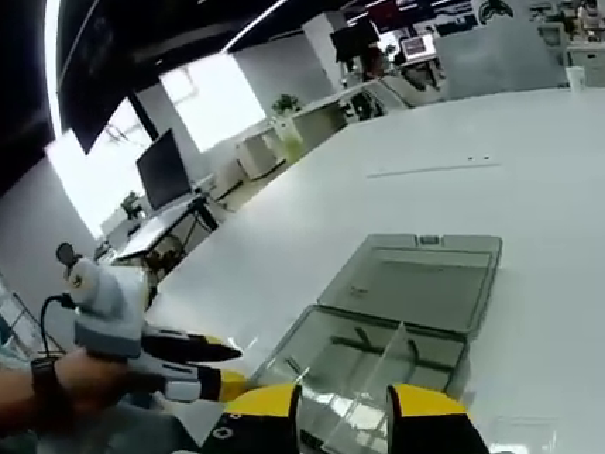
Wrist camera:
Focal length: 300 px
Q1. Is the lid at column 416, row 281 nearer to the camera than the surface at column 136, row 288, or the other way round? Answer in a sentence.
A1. The surface at column 136, row 288 sits closer.

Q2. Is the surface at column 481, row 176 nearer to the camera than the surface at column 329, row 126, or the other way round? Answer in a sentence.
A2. The surface at column 481, row 176 sits closer.

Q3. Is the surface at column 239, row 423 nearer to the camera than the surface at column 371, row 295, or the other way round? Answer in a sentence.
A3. The surface at column 239, row 423 sits closer.

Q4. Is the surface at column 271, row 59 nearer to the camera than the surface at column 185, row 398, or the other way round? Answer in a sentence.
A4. The surface at column 185, row 398 sits closer.

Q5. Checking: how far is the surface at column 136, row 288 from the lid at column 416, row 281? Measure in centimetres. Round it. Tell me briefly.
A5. Approximately 27 centimetres.

